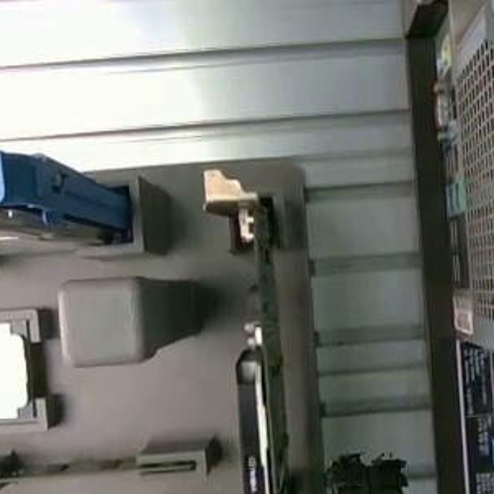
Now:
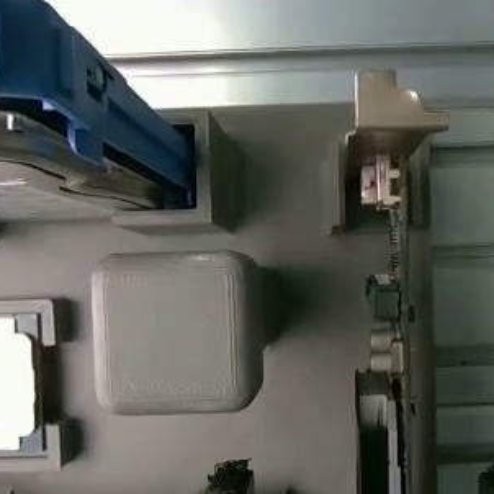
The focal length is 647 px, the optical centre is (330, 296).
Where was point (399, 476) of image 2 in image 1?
[264, 412]
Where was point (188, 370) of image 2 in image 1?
[111, 341]
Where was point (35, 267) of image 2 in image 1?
[23, 286]
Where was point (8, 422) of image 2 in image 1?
[8, 399]
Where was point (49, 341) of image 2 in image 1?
[36, 339]
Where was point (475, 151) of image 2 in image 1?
[337, 190]
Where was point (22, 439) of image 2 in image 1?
[19, 410]
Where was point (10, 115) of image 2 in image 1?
[10, 210]
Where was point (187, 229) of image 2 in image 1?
[127, 257]
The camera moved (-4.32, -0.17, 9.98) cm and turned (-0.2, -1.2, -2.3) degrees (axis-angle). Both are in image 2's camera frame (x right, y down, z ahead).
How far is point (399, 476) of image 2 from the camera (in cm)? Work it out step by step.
Same point in image 1: (264, 412)
Lens distortion: small
With the camera's turn undone = (264, 412) rotated by (0.2, 1.2, 2.3) degrees = (273, 407)
Parallax in x = 273 − 399 = -126 px
Pixels from centre = 273 − 330 = -57 px
Depth = (focal length × move right − pixels from centre × move ahead) ÷ parallax = (647 × (-4.32) − (-57) × 9.98) ÷ (-126) = (-2795.04 − (-568.86)) ÷ (-126) = -2226.18 ÷ (-126) = 17.7 cm
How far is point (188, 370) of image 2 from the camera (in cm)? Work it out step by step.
Same point in image 1: (111, 341)
Lens distortion: small
With the camera's turn undone = (111, 341) rotated by (0.2, 1.2, 2.3) degrees = (124, 330)
Parallax in x = 124 − 188 = -64 px
Pixels from centre = 124 − 330 = -206 px
Depth = (focal length × move right − pixels from centre × move ahead) ÷ parallax = (647 × (-4.32) − (-206) × 9.98) ÷ (-64) = (-2795.04 − (-2055.88)) ÷ (-64) = -739.16 ÷ (-64) = 11.5 cm
